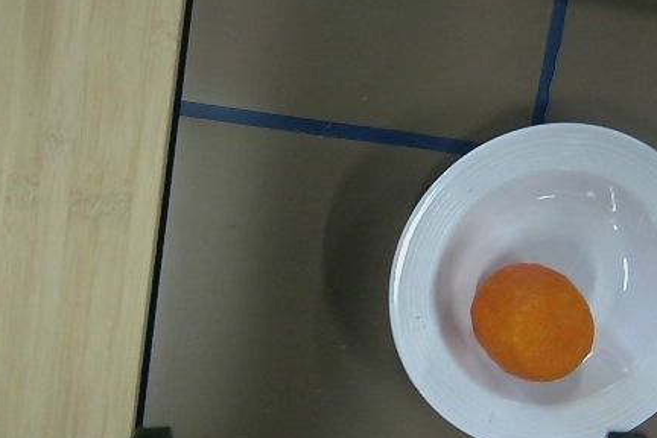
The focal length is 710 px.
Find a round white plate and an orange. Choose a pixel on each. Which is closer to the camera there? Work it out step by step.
Round white plate: pixel (583, 201), depth ≈ 46.9 cm
Orange: pixel (531, 315), depth ≈ 42.4 cm
Comparison: 42.4 < 46.9
Closer: orange
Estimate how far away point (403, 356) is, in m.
0.455
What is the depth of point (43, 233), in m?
0.451
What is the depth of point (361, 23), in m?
0.454
